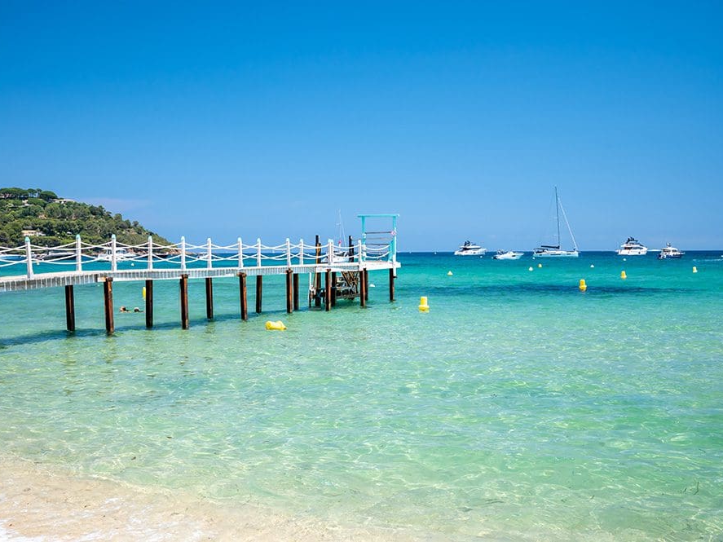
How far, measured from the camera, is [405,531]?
24.5ft

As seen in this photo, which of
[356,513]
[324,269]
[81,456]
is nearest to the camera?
[356,513]

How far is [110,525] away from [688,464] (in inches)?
324

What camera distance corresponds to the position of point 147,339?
76.5 feet

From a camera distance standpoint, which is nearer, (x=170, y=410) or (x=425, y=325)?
(x=170, y=410)

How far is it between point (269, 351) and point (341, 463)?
11022 mm

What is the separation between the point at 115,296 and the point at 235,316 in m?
24.2

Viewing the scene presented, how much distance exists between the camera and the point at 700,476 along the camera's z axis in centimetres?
942

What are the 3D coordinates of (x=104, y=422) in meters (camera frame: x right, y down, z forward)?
(-4.74, 2.80, 11.94)

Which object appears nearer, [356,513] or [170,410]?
[356,513]

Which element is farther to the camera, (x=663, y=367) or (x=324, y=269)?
(x=324, y=269)

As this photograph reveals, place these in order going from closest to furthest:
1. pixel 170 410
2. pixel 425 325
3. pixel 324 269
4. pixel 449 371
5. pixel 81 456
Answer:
pixel 81 456, pixel 170 410, pixel 449 371, pixel 425 325, pixel 324 269

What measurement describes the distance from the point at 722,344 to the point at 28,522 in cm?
2194

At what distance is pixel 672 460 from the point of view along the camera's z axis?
10111 millimetres

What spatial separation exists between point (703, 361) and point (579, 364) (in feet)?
12.7

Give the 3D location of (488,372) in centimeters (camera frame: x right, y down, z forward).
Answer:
(333, 267, 1702)

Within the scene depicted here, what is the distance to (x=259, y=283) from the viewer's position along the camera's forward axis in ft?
107

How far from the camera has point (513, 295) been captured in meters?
47.5

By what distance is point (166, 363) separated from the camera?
1837 cm

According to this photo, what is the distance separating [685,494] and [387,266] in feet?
90.9

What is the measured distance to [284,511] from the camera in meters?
8.04

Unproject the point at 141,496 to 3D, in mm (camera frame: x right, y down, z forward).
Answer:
(-2861, 2936, 8410)

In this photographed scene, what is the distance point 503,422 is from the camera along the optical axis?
1221cm
